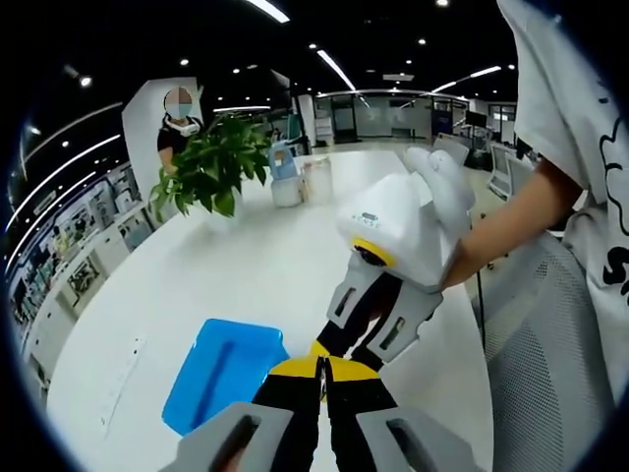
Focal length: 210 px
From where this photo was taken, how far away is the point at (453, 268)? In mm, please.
About 150 mm from the camera.
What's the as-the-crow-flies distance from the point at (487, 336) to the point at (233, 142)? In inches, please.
About 27.0 in.
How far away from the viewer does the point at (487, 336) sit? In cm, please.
The camera is 22.1 cm from the point at (487, 336).
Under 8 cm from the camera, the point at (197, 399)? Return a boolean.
False
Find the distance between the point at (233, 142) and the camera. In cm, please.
Estimated at 45.7 cm.
